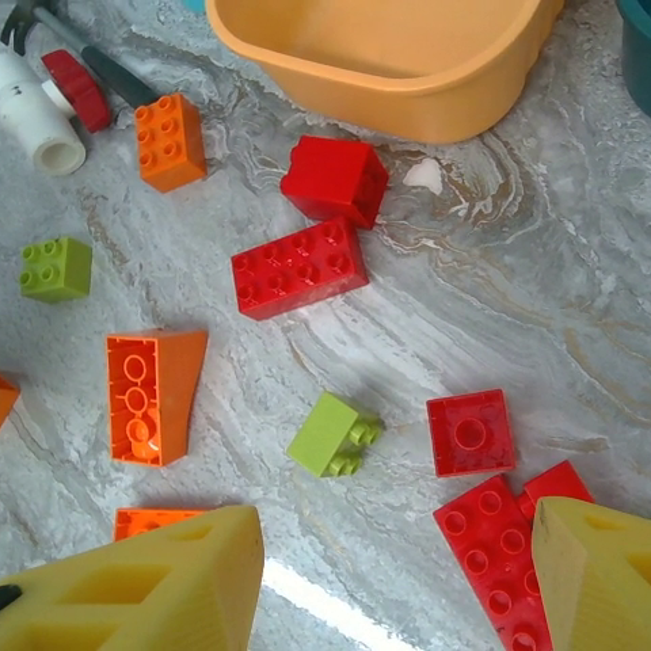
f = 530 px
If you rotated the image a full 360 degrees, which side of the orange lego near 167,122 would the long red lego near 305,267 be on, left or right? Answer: right
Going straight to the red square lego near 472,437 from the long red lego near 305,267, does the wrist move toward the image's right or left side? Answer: right
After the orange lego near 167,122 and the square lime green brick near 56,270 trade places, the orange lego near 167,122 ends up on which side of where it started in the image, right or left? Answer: left
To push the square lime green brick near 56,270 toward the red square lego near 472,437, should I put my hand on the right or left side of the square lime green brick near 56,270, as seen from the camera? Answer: left
